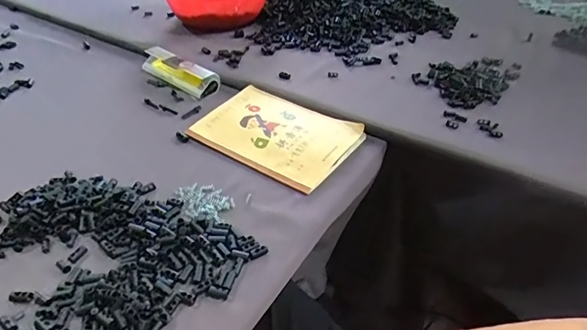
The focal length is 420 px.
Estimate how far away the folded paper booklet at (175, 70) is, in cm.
69.7
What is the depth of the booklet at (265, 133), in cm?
58.1
